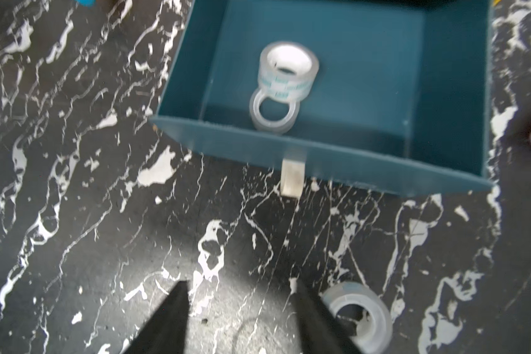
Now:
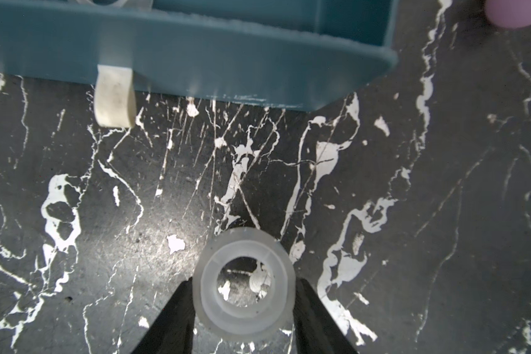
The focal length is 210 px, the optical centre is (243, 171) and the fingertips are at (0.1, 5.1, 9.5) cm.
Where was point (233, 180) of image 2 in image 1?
[343, 240]
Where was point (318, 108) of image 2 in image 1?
[410, 195]
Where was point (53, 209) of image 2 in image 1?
[207, 245]
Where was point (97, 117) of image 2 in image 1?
[282, 189]
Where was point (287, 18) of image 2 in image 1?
[385, 134]
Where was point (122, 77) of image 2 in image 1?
[299, 168]
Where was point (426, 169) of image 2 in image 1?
[504, 251]
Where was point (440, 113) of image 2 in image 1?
[509, 208]
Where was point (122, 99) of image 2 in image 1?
[300, 181]
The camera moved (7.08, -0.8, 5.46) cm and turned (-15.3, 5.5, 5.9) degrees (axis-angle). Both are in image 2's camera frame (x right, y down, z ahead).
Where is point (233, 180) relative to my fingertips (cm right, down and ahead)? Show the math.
Same point in image 1: (343, 240)
Lens distortion: small
Corrected for the turn = (343, 240) rotated by (15.3, -5.5, -5.9) degrees = (319, 172)
Parallax in x = 319 - 233 = 86 px
Pixels from centre = 319 - 243 = 76 px
Depth = (focal length * move right - pixels from centre * move ahead) / parallax = (210 * 7.08 - 76 * 5.46) / 86 = (1486.8 - 414.96) / 86 = 1071.84 / 86 = 12.5 cm
Right of the camera = (x - centre x) * depth / focal length = (233 - 243) * 12.5 / 210 = -0.6 cm
Down from the camera = (y - centre y) * depth / focal length = (180 - 171) * 12.5 / 210 = 0.5 cm
From the fingertips = (right, down, depth) - fingertips = (-0.6, 0.5, 12.5) - (0.1, 5.1, 9.5) = (-0.7, -4.6, 3.0) cm
Between the fingers? no
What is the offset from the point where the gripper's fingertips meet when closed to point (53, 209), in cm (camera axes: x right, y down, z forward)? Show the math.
Same point in image 1: (207, 245)
Lens distortion: small
Corrected for the turn = (207, 245) rotated by (15.3, -5.5, -5.9) degrees = (193, 191)
Parallax in x = 193 - 53 = 140 px
Pixels from centre = 193 - 243 = -50 px
Depth = (focal length * move right - pixels from centre * move ahead) / parallax = (210 * 7.08 - (-50) * 5.46) / 140 = (1486.8 - (-273)) / 140 = 1759.8 / 140 = 12.6 cm
Right of the camera ~ -11.4 cm
Down from the camera ~ 2.1 cm
From the fingertips = (right, down, depth) - fingertips = (-11.4, 2.1, 12.6) - (0.1, 5.1, 9.5) = (-11.5, -3.0, 3.1) cm
Between the fingers? no
